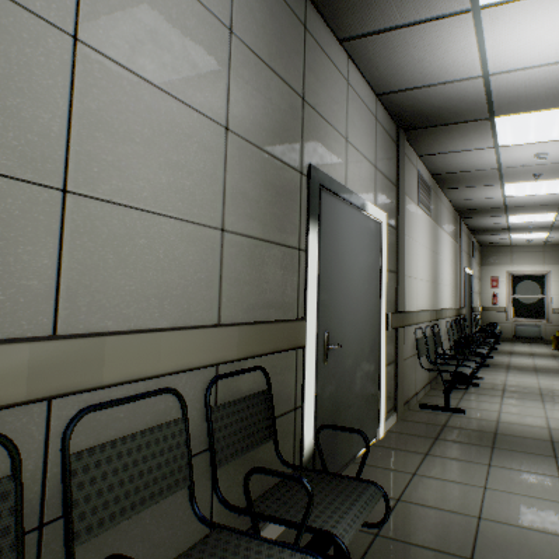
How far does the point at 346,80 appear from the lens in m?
3.56

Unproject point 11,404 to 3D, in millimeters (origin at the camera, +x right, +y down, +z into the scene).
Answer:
(-692, 321, 1220)

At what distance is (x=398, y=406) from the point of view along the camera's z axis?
4921 mm

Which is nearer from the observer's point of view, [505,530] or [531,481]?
[505,530]

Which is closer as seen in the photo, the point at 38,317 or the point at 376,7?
the point at 38,317

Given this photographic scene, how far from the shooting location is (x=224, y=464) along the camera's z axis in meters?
1.97

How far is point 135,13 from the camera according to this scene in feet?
5.30

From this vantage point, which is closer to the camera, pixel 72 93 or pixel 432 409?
pixel 72 93

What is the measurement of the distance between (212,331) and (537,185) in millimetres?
7240

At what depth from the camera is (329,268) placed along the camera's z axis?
3217mm

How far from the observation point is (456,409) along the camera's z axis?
530 cm

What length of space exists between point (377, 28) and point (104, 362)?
298 centimetres

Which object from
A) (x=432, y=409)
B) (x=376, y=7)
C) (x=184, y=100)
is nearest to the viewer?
(x=184, y=100)

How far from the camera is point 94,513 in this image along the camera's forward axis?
55.5 inches

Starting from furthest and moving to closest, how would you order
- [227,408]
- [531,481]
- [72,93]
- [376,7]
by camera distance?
[531,481] > [376,7] > [227,408] > [72,93]

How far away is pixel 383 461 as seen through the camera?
3.70 meters

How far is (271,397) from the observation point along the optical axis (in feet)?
7.82

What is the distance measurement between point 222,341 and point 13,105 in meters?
1.18

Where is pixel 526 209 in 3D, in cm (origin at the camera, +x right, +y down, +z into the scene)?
(521, -149, 912)

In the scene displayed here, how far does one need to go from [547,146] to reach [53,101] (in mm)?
5834

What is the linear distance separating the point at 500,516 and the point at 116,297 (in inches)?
105

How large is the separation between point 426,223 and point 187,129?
5.40m

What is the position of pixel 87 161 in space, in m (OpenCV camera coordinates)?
(-0.61, -0.38, 1.46)
